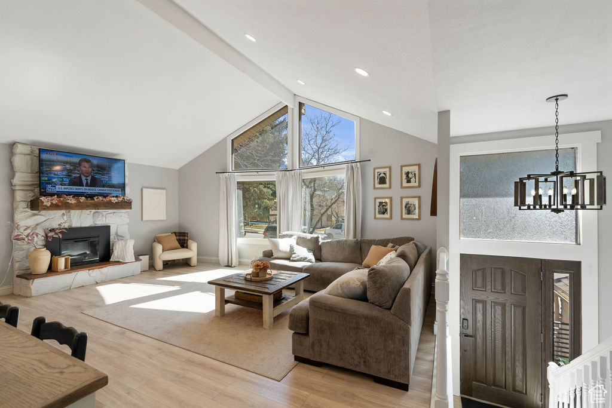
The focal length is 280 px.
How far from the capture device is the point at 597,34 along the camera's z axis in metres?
1.49

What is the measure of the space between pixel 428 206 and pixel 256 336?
3.45m

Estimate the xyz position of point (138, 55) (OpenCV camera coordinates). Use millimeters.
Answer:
(-2353, -2080, 3965)

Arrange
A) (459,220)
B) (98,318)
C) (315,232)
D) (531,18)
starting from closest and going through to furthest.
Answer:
(531,18) → (98,318) → (459,220) → (315,232)

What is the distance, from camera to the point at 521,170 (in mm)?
4074

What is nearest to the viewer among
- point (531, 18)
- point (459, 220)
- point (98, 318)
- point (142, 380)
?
point (531, 18)

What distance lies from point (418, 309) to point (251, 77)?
4283 mm

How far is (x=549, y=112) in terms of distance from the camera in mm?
3053

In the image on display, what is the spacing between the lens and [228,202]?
6.77m

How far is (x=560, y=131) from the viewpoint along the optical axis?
3.66 meters

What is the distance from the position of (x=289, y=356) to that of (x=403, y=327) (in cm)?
111

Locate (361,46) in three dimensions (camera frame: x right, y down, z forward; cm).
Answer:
(41, -117, 210)

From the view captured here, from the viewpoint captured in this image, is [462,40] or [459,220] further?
[459,220]

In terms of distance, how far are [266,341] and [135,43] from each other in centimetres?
411

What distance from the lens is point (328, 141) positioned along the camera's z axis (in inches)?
232

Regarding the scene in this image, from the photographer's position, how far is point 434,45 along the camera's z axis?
1640 millimetres

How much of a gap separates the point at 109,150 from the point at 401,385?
6419mm

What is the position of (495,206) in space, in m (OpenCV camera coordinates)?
(2.78, 0.04, 4.15)

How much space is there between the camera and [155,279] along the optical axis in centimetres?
548

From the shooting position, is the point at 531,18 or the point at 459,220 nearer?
the point at 531,18

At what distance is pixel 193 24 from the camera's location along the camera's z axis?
12.1 feet

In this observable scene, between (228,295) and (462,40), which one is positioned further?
(228,295)

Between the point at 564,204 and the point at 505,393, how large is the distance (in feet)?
10.1
